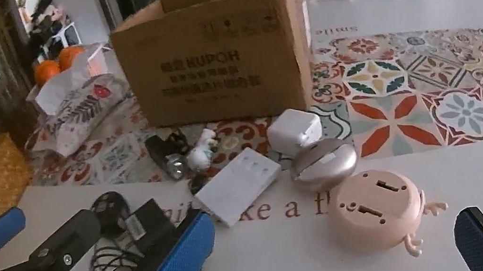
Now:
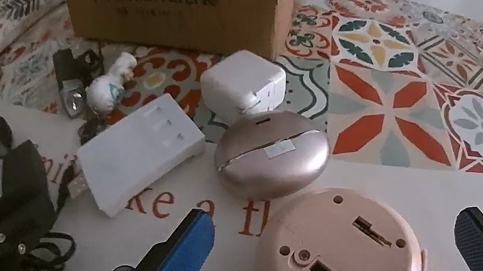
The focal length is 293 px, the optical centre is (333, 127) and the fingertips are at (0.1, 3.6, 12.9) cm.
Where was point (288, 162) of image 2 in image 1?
[335, 164]
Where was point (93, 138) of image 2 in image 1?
[203, 187]
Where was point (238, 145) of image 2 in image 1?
[303, 163]
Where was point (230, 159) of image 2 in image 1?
[300, 172]
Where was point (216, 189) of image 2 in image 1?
[295, 194]
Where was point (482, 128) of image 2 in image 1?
[463, 114]
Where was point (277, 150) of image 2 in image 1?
[327, 159]
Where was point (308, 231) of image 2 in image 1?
[352, 193]
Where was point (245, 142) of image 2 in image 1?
[307, 160]
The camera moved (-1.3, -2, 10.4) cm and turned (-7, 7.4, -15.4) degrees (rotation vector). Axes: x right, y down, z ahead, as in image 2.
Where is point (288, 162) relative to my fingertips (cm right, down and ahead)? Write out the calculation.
In image 1: (335, 164)
Lens distortion: small
Without the rotation = (335, 164) rotated by (7, -7.4, 15.4) degrees = (292, 123)
Shift in y = 123 − 162 = -39 px
Pixels from centre = 123 − 127 = -4 px
Depth = (focal length × move down − pixels from centre × move ahead) / shift = (293 × (-2) − (-4) × 10.4) / (-39) = (-586 − (-41.6)) / (-39) = -544.4 / (-39) = 14.0 cm
Right of the camera = (x − centre x) × depth / focal length = (288 − 333) × 14.0 / 293 = -2.2 cm
Down from the camera = (y − centre y) × depth / focal length = (162 − 127) × 14.0 / 293 = 1.7 cm
Offset = (right, down, depth) − fingertips = (-2.2, 1.7, 14.0) − (0.1, 3.6, 12.9) = (-2.3, -1.9, 1.1) cm
Between the fingers? maybe
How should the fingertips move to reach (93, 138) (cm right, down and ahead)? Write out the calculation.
In image 1: (203, 187)
Lens distortion: too large to triangulate
Estimated depth ≈ 14.1 cm
Right of the camera ≈ -15.4 cm
Down from the camera ≈ 0.7 cm
Offset = (right, down, depth) − fingertips = (-15.4, 0.7, 14.1) − (0.1, 3.6, 12.9) = (-15.5, -2.9, 1.2) cm
Between the fingers? no
